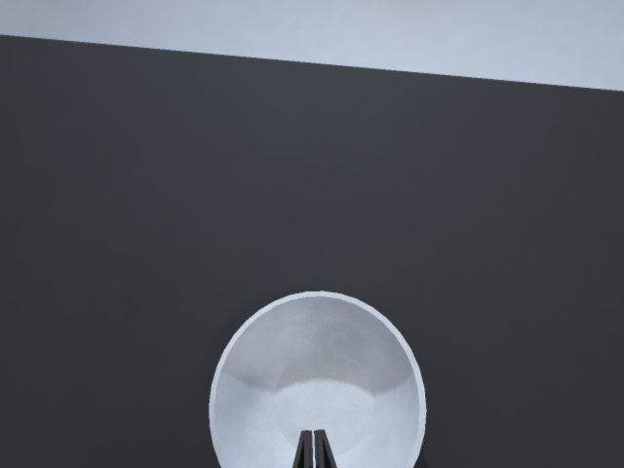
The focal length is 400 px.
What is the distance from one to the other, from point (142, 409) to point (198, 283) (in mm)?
84

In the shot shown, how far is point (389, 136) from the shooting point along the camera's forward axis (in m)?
0.298

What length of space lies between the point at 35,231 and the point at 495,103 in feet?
1.231

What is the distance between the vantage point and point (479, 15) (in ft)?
4.334

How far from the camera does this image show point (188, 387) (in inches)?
9.77

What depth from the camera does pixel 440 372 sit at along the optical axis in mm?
224

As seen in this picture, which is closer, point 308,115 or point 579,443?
point 579,443

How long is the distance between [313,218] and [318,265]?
0.036 metres

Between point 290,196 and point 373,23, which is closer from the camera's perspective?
point 290,196

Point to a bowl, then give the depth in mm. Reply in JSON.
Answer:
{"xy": [318, 386], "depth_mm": 229}

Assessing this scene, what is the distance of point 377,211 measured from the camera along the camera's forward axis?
0.274 m

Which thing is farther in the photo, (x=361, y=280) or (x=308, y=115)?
(x=308, y=115)

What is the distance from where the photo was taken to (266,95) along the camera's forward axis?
1.119 feet

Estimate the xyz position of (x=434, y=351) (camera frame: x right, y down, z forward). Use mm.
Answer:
(70, 67, 229)

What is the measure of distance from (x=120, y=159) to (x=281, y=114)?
0.145 m

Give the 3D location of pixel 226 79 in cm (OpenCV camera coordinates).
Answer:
(-7.7, -13.9, 35.9)

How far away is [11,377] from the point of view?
27.5 centimetres

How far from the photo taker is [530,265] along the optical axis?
0.782 ft
